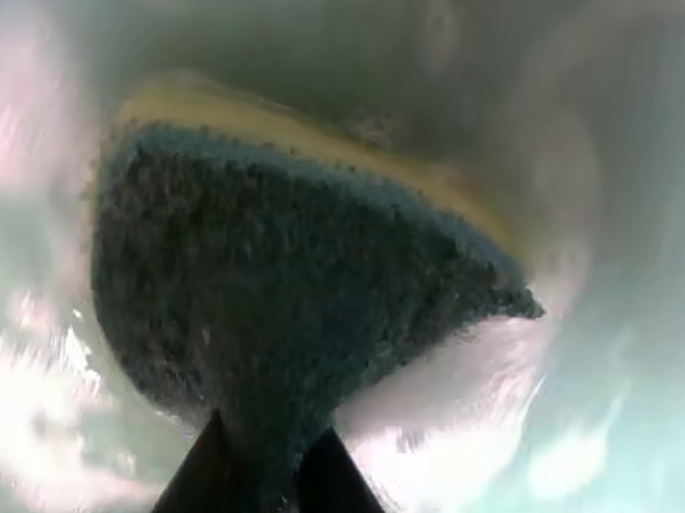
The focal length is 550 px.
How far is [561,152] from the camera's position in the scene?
0.084 metres

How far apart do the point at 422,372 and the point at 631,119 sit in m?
0.049

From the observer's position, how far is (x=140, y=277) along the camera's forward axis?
0.250 ft

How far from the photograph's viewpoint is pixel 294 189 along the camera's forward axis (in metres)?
0.072

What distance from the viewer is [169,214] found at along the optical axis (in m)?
0.073

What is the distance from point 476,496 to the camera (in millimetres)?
105

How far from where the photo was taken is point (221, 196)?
0.072 metres

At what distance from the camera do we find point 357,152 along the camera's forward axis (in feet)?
0.259

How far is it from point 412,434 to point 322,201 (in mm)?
48

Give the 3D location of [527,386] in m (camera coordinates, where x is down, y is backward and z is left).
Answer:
(0.022, -0.097, -0.030)

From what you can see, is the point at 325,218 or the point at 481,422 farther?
the point at 481,422

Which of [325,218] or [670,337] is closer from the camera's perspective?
[325,218]

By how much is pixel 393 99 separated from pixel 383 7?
0.040ft

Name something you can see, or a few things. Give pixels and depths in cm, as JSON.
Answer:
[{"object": "sponge", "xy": [281, 277], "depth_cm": 7.3}]

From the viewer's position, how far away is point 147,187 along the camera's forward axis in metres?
0.073

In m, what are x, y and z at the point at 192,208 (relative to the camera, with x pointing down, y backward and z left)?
(-0.007, -0.072, 0.020)
